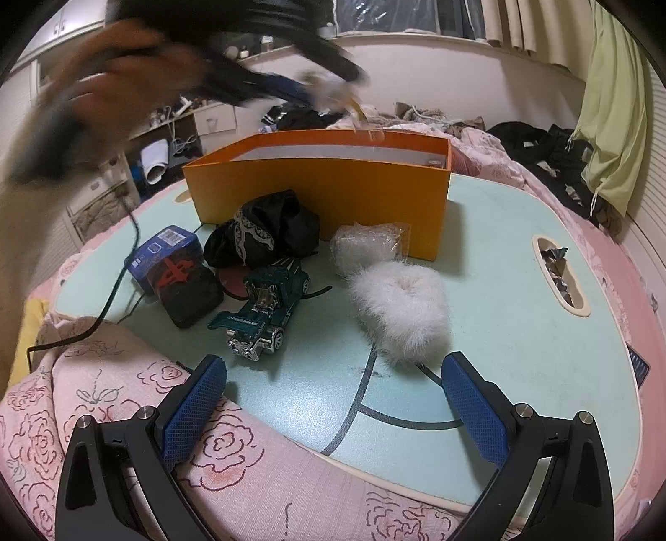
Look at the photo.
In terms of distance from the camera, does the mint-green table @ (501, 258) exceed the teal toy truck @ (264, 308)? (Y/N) Y
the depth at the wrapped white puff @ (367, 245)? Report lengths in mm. 157
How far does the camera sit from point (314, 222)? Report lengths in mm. 178
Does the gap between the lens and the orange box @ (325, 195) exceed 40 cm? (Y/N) N
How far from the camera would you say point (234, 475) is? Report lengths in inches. 2.4
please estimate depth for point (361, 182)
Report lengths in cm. 16.8
